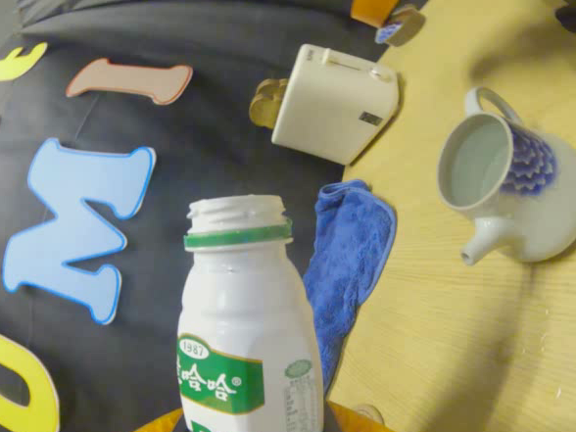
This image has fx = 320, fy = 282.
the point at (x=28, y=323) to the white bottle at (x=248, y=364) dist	0.648 metres
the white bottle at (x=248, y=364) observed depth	0.087 metres
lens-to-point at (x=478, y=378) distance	0.155 metres
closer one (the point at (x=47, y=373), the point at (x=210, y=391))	the point at (x=210, y=391)
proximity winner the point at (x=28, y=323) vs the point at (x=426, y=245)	the point at (x=426, y=245)
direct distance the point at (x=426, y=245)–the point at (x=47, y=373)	0.708 metres
